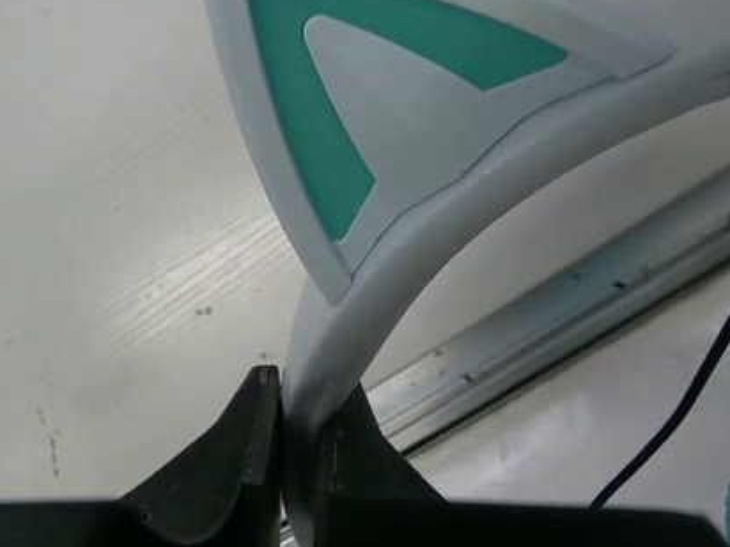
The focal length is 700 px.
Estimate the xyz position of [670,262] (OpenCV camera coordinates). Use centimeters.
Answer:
(15.2, -0.5, 35.2)

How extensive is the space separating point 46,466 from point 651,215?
359 millimetres

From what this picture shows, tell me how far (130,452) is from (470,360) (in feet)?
0.651

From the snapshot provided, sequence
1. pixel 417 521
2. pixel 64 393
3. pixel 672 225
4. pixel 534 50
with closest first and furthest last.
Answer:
1. pixel 417 521
2. pixel 534 50
3. pixel 672 225
4. pixel 64 393

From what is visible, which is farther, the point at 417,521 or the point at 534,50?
the point at 534,50

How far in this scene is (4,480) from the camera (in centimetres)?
39.6

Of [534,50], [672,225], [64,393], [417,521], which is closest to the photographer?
[417,521]

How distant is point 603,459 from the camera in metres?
0.357

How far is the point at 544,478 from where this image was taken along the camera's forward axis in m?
0.360

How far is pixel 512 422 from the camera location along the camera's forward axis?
14.15 inches

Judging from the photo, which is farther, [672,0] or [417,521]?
[672,0]

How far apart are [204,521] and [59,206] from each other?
351mm

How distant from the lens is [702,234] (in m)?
0.350

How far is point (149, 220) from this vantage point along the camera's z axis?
37.3 cm

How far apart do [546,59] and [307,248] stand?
0.039 meters

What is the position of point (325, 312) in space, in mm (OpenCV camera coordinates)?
(-6, 6, 103)

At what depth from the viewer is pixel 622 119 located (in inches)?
3.18

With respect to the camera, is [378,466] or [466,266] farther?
[466,266]

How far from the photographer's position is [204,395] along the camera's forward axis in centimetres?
38.0

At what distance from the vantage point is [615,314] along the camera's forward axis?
356 mm

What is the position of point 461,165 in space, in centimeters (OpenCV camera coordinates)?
(1.2, -1.3, 8.8)

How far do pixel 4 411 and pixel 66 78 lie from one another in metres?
0.193

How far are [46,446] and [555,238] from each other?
306 millimetres
